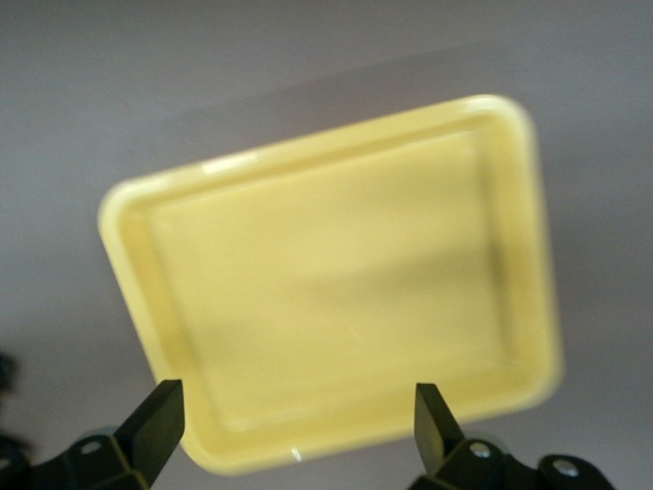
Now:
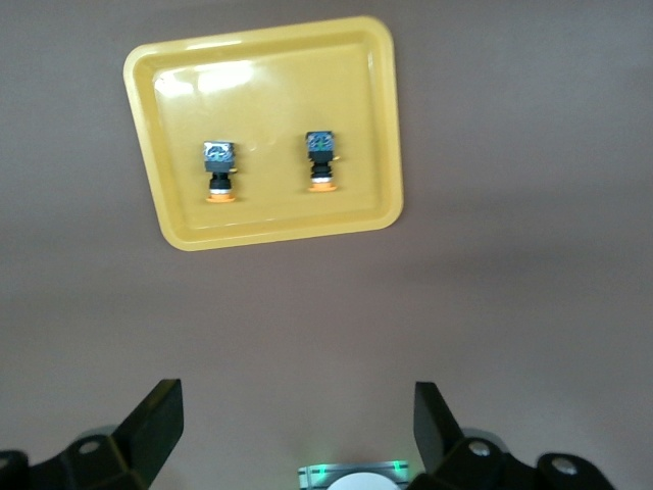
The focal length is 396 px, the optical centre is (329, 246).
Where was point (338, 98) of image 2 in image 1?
[433, 215]
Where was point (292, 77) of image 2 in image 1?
[360, 192]
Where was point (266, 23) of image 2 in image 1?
[315, 118]
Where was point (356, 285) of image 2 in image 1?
hidden
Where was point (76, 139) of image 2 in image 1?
[38, 316]
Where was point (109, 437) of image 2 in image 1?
on the gripper
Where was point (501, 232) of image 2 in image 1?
out of view
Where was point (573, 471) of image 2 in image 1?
on the gripper
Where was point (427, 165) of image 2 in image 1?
[574, 296]
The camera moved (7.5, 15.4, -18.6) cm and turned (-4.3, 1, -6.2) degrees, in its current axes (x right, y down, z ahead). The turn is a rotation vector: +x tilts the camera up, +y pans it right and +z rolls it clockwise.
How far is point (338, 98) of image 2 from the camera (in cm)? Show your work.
Same point in image 1: (433, 215)
Lens distortion: small
With the camera's turn undone = (433, 215) rotated by (4.3, -1, 6.2) degrees = (431, 196)
Parallax in y = 196 - 98 = 98 px
Pixels from centre = 196 - 246 = -50 px
Depth = (focal length * move down - pixels from centre * move ahead) / parallax = (396 * 15.4 - (-50) * (-18.6)) / 98 = (6098.4 - 930) / 98 = 5168.4 / 98 = 52.7 cm
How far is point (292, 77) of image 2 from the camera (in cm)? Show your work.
Same point in image 1: (360, 192)
Lens distortion: small
With the camera's turn undone = (360, 192) rotated by (4.3, -1, 6.2) degrees = (361, 165)
Parallax in y = 165 - 77 = 88 px
Pixels from centre = 165 - 246 = -81 px
Depth = (focal length * move down - pixels from centre * move ahead) / parallax = (396 * 15.4 - (-81) * (-18.6)) / 88 = (6098.4 - 1506.6) / 88 = 4591.8 / 88 = 52.2 cm
